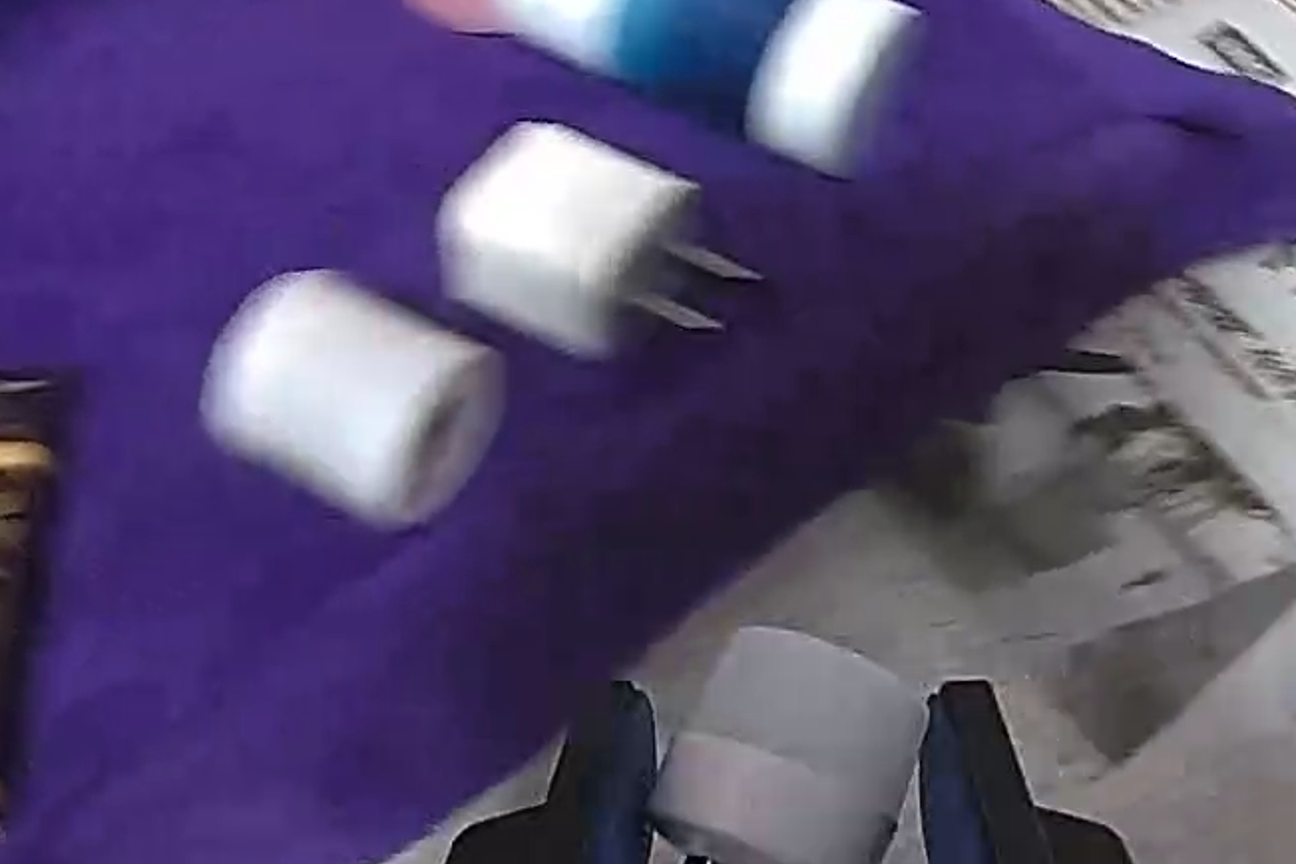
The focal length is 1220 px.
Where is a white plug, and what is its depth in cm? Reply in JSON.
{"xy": [564, 233], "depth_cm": 18.4}
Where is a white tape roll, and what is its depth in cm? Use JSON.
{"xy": [331, 385], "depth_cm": 16.1}
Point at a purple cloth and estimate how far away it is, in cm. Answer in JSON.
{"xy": [144, 88], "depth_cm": 22.7}
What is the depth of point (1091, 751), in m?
0.175
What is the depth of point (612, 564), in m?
0.156
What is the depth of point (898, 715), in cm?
11.4
